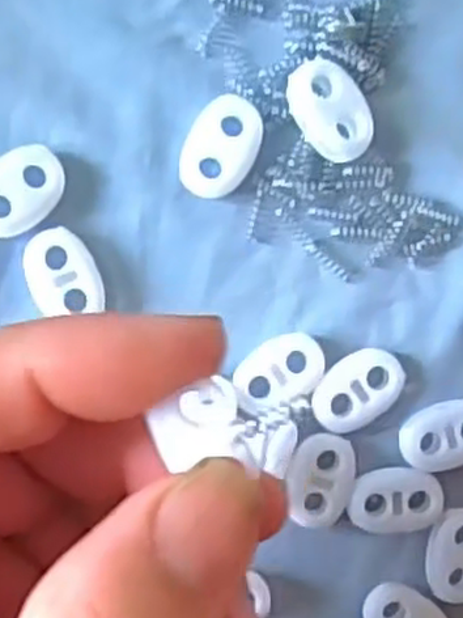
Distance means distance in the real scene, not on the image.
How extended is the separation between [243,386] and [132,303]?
0.104ft

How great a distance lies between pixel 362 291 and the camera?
8.40 inches

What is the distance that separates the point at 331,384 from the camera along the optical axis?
208 millimetres

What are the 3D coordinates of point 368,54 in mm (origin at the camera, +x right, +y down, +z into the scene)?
(30, -55, 211)

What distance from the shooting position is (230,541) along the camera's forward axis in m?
0.12

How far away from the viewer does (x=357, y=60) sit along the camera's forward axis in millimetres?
208

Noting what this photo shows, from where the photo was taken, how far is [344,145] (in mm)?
206

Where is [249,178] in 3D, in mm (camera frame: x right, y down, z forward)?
(4, -28, 210)

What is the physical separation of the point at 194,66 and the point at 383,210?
0.174ft

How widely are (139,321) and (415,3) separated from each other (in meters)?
0.13

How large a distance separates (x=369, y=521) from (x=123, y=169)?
98mm

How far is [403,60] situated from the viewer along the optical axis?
8.46 inches

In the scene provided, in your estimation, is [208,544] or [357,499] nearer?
[208,544]

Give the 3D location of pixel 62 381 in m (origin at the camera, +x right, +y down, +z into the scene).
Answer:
(-0.022, 0.009, 0.116)

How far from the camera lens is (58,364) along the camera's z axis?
0.12 meters

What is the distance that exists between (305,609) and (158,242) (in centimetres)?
9.2

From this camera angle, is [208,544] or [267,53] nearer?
[208,544]

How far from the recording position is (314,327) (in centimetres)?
21.2

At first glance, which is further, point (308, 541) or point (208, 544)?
point (308, 541)

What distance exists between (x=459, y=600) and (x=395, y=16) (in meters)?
0.13

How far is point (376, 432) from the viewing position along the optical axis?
0.21 metres
